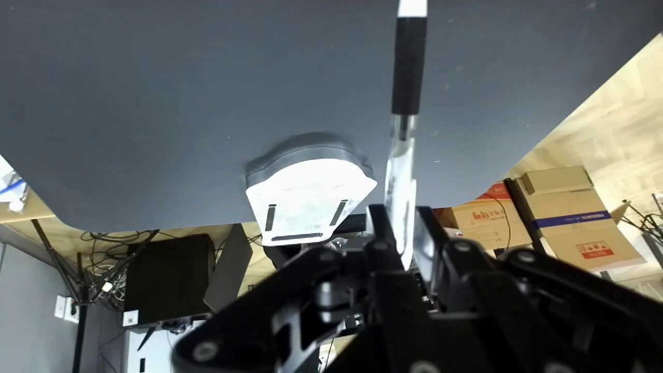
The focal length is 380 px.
Question: Where along the depth axis is the spot at pixel (506, 99), counting from the camera (cm)?
Answer: 47.2 cm.

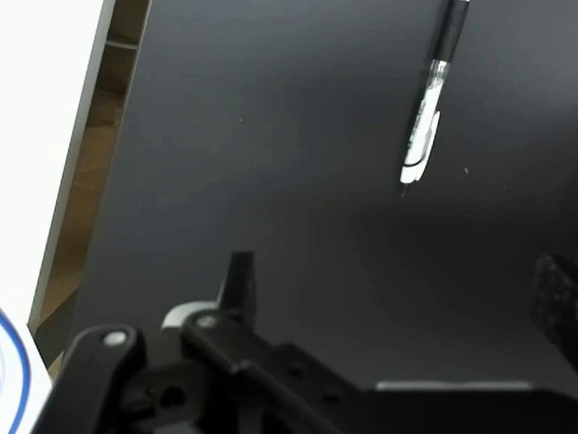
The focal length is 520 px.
Question: Where along the depth axis is the spot at pixel (247, 402), counting from the camera (cm)?
Answer: 9.5 cm.

